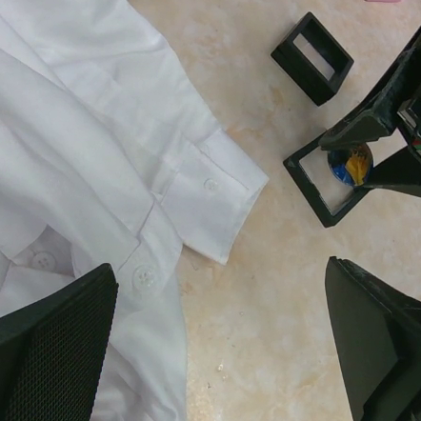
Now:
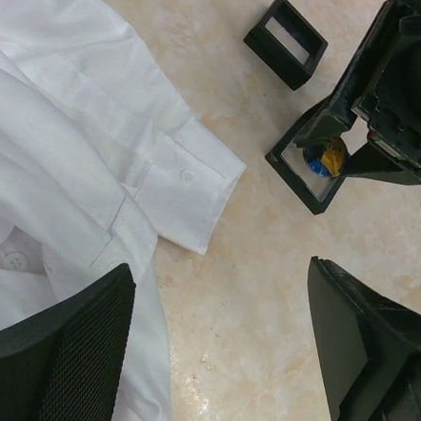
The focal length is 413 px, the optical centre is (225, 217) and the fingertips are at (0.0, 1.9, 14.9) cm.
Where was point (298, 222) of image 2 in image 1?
[317, 237]
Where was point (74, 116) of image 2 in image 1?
[106, 123]
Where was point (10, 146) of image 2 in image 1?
[48, 149]
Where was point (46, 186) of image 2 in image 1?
[81, 189]
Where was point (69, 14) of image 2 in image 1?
[105, 24]
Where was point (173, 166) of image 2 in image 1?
[198, 175]
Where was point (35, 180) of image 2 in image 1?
[71, 183]
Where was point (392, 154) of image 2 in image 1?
out of view
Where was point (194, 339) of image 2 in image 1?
[211, 348]
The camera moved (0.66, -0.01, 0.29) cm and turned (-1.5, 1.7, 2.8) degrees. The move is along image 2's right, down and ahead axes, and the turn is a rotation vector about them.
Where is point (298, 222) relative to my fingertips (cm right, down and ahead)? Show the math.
In image 1: (317, 237)
Lens distortion: small
With the camera's turn undone = (317, 237) rotated by (1.5, -1.7, -2.8) degrees = (305, 222)
Disparity in x = 305 - 298 = 7 px, too small to triangulate
Depth by eye ~ 34.6 cm
Right of the camera = (x - centre x) * depth / focal length = (298 - 225) * 34.6 / 413 = 6.1 cm
Down from the camera = (y - centre y) * depth / focal length = (222 - 217) * 34.6 / 413 = 0.4 cm
From the fingertips = (right, down, depth) - fingertips = (6.1, 0.4, 34.6) - (0.0, 1.9, 14.9) = (6.1, -1.5, 19.7) cm
If I closed now, would that point be between the fingertips? no
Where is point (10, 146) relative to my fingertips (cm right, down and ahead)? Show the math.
In image 1: (48, 149)
Lens distortion: small
With the camera's turn undone = (48, 149) rotated by (1.5, -1.7, -2.8) degrees = (29, 146)
Disparity in x = 29 - 10 = 19 px
Pixels from centre = 29 - 225 = -196 px
Depth = (focal length * move right - pixels from centre * move ahead) / disparity = (413 * 0.66 - (-196) * 0.29) / 19 = (272.58 - (-56.84)) / 19 = 329.42 / 19 = 17.3 cm
Right of the camera = (x - centre x) * depth / focal length = (10 - 225) * 17.3 / 413 = -9.0 cm
Down from the camera = (y - centre y) * depth / focal length = (146 - 217) * 17.3 / 413 = -3.0 cm
From the fingertips = (right, down, depth) - fingertips = (-9.0, -3.0, 17.3) - (0.0, 1.9, 14.9) = (-9.0, -4.9, 2.4) cm
If I closed now, would that point be between the fingertips? no
